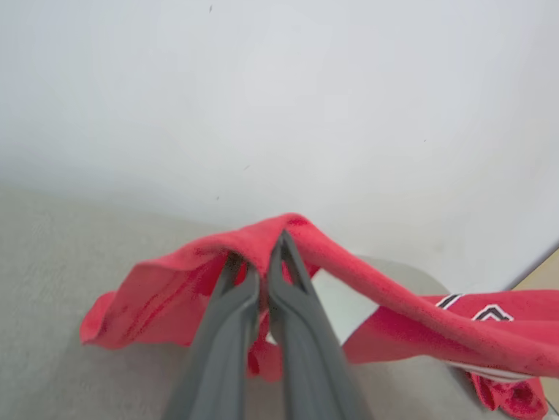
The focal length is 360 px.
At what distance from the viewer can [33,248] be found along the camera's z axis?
335 mm

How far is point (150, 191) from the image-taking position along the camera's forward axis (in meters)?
0.728

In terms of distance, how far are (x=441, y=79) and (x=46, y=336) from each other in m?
0.692

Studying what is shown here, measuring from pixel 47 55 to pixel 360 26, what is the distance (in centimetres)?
50.1

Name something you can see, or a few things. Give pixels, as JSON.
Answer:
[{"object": "cloth", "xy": [517, 334]}]

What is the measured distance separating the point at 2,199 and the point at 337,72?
0.520m

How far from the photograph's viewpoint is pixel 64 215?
39.1cm

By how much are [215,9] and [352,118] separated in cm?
30.7

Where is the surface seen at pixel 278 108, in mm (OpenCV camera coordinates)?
(-2, -192, 675)

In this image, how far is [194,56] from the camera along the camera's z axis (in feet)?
1.966

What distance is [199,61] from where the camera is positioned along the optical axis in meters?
0.607

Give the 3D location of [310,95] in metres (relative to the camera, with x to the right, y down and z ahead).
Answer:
(0.057, -0.212, 0.663)

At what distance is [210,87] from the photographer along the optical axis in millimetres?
632

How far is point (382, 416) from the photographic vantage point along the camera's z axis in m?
0.400

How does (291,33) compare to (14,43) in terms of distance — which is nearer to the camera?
(14,43)

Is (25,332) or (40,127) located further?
(40,127)

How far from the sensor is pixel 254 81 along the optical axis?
66.1 centimetres

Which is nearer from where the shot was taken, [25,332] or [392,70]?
[25,332]
